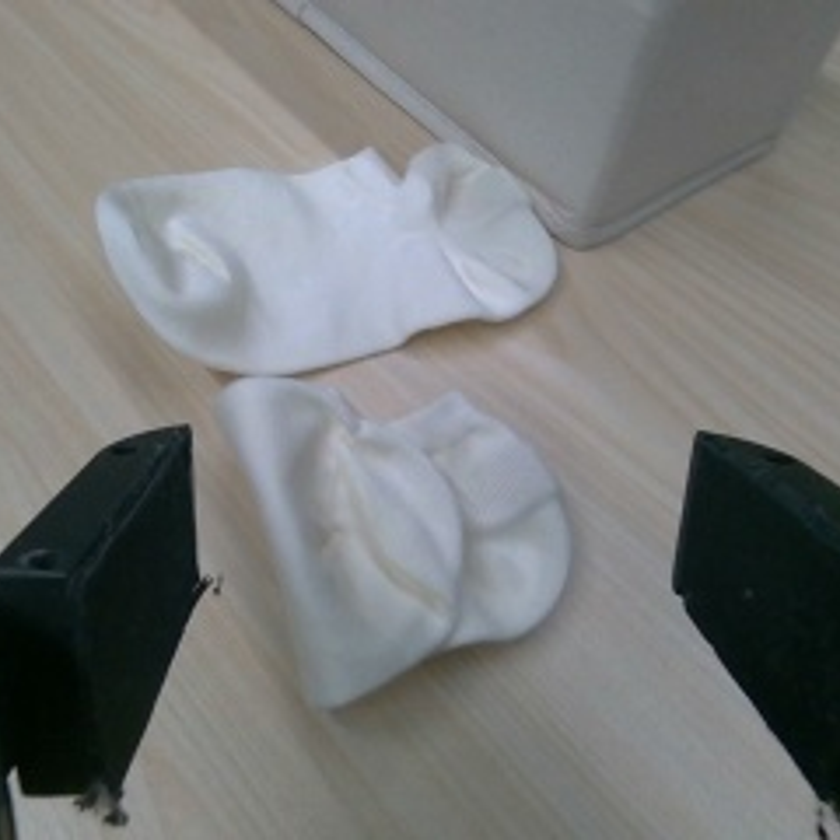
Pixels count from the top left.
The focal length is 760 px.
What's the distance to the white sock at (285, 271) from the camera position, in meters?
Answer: 0.262 m
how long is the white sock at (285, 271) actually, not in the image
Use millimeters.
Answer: 144 mm
